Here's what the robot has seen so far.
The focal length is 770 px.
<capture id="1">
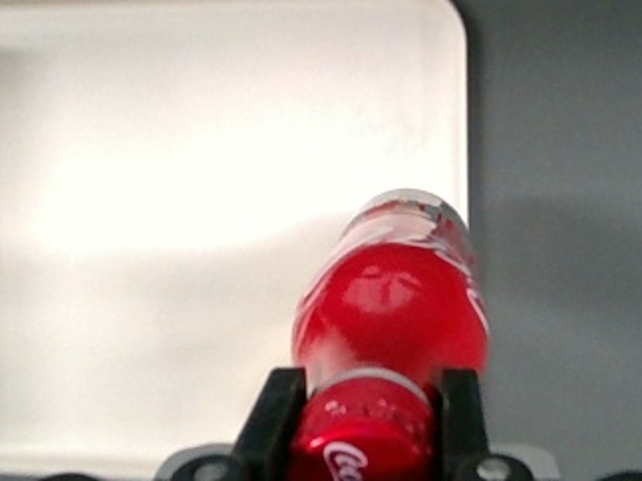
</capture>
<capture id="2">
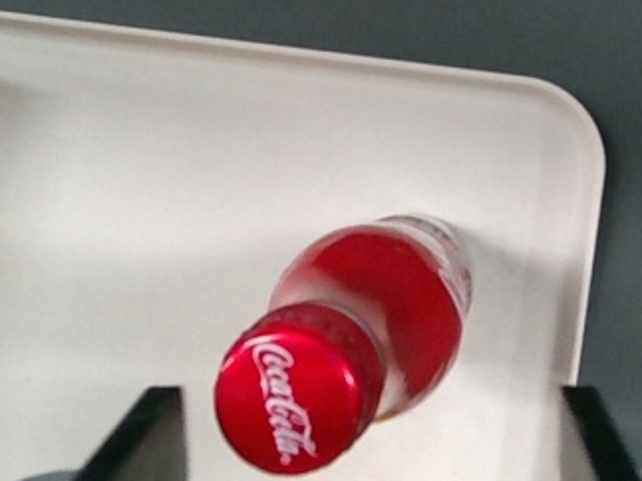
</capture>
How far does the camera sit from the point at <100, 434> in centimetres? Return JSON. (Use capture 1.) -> {"result_cm": 46.0}
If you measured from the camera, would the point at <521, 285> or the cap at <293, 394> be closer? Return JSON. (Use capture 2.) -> {"result": "cap at <293, 394>"}
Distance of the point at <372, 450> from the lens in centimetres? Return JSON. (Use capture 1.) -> {"result_cm": 12.5}
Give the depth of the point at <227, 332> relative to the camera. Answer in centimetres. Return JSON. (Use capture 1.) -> {"result_cm": 43.3}
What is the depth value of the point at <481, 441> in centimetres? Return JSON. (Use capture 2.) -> {"result_cm": 31.0}
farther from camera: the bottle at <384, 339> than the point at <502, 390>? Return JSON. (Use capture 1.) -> {"result": false}
